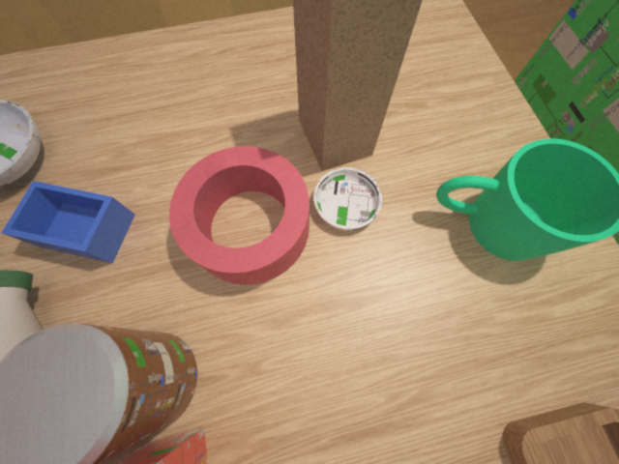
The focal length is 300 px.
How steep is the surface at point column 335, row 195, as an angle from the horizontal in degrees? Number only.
0

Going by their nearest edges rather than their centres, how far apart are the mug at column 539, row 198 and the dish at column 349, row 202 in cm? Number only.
4.7

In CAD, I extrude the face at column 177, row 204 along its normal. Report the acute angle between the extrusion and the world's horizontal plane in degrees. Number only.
90

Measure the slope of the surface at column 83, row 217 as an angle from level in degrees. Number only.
0

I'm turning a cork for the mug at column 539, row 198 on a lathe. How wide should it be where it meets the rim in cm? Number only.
7.8

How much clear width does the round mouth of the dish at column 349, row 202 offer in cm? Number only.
6.1

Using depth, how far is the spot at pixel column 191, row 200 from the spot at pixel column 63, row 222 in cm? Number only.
14.6

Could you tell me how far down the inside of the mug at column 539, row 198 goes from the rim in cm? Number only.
6.7

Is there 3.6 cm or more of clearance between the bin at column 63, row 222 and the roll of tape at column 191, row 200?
yes

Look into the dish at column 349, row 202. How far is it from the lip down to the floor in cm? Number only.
1.3

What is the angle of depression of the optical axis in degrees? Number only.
69

